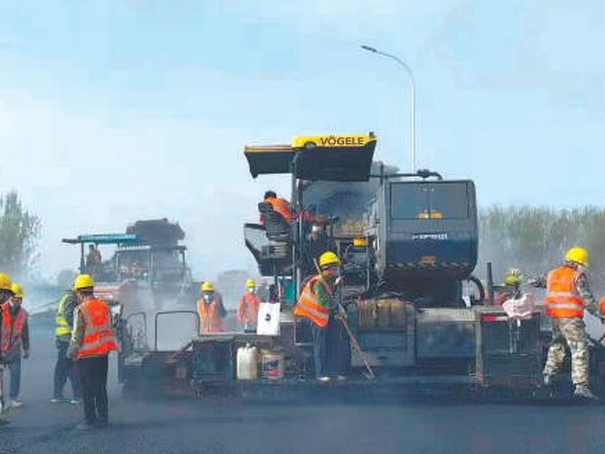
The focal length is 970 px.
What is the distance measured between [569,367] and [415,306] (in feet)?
5.83

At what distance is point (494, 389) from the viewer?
10465 millimetres

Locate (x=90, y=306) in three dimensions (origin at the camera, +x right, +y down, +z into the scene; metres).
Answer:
(-1.97, 0.74, 8.94)

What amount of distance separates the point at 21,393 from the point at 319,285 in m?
4.48

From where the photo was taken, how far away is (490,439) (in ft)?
26.9

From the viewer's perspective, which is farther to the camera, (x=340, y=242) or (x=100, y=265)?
(x=100, y=265)

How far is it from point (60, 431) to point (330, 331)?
10.3ft

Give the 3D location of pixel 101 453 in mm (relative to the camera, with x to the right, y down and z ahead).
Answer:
(-1581, 1787, 7565)

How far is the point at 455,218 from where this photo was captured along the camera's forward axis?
35.2ft

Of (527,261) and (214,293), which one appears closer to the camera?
(214,293)

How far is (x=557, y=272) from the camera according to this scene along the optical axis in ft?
34.4

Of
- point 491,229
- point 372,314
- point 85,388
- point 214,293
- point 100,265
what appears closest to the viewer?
point 85,388

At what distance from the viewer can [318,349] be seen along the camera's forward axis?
10414 millimetres

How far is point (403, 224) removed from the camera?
10.7 metres

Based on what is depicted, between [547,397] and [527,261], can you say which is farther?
[527,261]

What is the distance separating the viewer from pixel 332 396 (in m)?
10.7

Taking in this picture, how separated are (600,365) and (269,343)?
141 inches

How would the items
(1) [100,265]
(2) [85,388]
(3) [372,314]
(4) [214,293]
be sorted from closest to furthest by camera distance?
(2) [85,388]
(3) [372,314]
(4) [214,293]
(1) [100,265]

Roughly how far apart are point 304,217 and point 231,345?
1.94 meters

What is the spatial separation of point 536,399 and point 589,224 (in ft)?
99.0

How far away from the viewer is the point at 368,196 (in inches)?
483

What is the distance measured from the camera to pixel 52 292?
132 ft

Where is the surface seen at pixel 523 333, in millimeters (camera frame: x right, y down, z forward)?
(2328, 1130, 10425)
